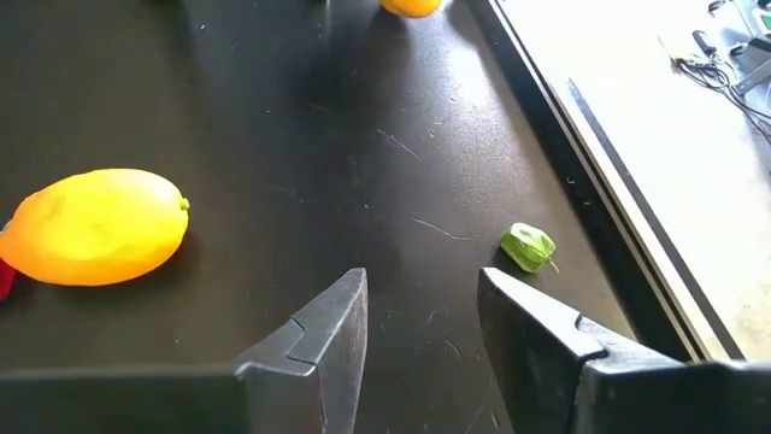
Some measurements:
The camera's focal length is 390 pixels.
### Suppose the green pepper at pixel (x=528, y=246) and the yellow lemon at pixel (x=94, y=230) were aligned directly in front of the lens, one behind the other. Which would hide the other, the green pepper at pixel (x=528, y=246) or the yellow lemon? Answer in JSON.
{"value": "the yellow lemon"}

### If you swept your gaze across the photo from one side edge to the other, which edge, right or left, should you start from to reach the green pepper at pixel (x=528, y=246) as early as possible? Answer in JSON.
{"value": "right"}

### If a person described the green pepper at pixel (x=528, y=246) as being to the left of the yellow lemon here, did they make an error? Answer in JSON.
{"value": "yes"}

### In the camera's view, would moving the gripper a little to the right bring it sideways nearer to the yellow lemon? Answer in JSON.
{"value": "no"}

